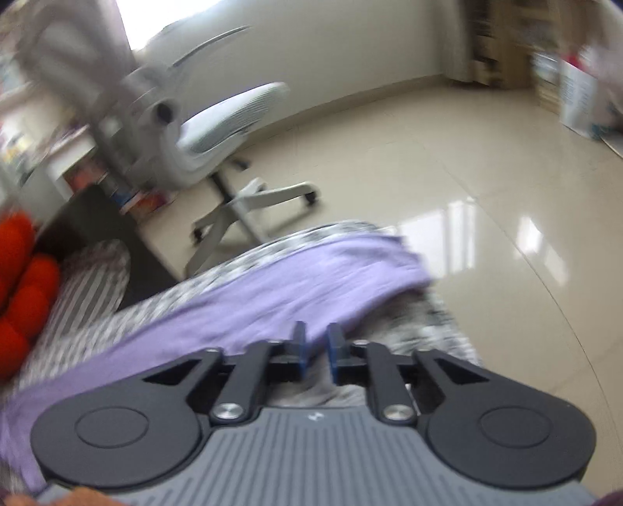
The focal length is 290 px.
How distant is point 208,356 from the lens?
0.082 meters

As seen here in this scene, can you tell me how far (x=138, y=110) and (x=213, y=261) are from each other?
64.4 centimetres

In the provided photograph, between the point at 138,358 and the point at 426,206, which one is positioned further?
the point at 426,206

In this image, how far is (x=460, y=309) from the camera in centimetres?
59.3

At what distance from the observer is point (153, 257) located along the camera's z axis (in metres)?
0.766

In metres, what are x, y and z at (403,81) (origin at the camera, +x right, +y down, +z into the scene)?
(0.622, -1.215, 1.660)

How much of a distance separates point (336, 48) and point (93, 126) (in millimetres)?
1586

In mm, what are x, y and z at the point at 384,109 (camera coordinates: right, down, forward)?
(441, -917, 1582)

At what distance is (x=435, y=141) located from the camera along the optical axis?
1125 mm

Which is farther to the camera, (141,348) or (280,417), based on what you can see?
(141,348)

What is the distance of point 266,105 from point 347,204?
0.450 meters

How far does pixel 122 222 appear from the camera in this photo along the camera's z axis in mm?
670

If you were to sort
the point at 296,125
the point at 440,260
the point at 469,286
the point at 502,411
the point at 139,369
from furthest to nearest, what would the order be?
1. the point at 296,125
2. the point at 440,260
3. the point at 469,286
4. the point at 139,369
5. the point at 502,411

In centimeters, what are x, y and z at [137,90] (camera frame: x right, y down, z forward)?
(-37.9, -36.2, 46.2)

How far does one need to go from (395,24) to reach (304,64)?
2.246 ft

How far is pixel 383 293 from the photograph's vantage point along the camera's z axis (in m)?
0.197

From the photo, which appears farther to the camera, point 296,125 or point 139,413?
point 296,125

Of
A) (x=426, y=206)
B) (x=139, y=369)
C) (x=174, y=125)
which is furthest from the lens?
(x=426, y=206)

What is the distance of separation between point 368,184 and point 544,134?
905mm

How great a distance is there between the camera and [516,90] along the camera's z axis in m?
1.295

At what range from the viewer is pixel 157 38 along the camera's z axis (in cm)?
127.3

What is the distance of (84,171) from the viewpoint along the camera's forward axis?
1.249m

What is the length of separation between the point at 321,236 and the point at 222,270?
0.351 feet
